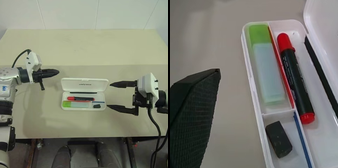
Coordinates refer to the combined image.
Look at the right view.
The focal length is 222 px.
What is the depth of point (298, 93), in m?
0.24
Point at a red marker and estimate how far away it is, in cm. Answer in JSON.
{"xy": [294, 78], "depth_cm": 25.6}
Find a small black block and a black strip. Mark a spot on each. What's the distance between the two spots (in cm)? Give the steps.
Small black block: pixel (278, 138), depth: about 21.4 cm
Black strip: pixel (324, 83), depth: about 26.6 cm
Offset in the image plane: about 7.3 cm
Depth offset = 26.6 - 21.4 = 5.2 cm
Distance = sqrt(offset in the image plane^2 + depth offset^2) = sqrt(7.3^2 + 5.2^2) = 9.0 cm
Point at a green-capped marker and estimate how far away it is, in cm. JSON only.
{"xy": [265, 63], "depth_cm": 27.4}
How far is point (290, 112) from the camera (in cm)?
23.3
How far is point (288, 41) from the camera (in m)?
0.29
